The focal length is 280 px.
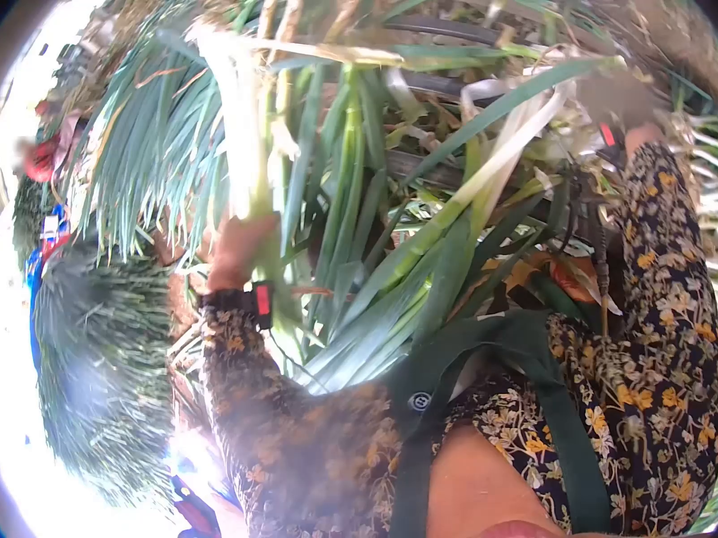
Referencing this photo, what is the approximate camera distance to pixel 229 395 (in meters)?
0.292

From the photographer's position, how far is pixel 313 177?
51.6 cm

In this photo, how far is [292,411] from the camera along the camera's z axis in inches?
11.45

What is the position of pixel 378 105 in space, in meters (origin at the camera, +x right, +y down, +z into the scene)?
(0.033, -0.303, 0.448)

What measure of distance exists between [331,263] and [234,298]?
176mm

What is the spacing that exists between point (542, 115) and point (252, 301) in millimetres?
512

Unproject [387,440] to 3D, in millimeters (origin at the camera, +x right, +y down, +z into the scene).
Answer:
(23, 151, 209)

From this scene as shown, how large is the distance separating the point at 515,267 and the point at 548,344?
299mm

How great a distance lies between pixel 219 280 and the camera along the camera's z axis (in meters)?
0.337

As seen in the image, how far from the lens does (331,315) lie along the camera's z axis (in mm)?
435

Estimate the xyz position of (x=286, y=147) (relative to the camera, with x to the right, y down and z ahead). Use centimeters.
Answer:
(-12.6, -20.9, 43.3)

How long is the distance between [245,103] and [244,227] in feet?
0.579

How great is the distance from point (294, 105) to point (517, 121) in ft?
1.276

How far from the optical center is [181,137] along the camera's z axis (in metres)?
0.537

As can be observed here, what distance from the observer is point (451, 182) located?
430 mm

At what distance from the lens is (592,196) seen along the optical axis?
30.3 cm

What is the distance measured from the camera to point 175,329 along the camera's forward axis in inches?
44.60

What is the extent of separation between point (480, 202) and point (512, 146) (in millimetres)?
101

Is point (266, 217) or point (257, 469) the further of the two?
point (266, 217)
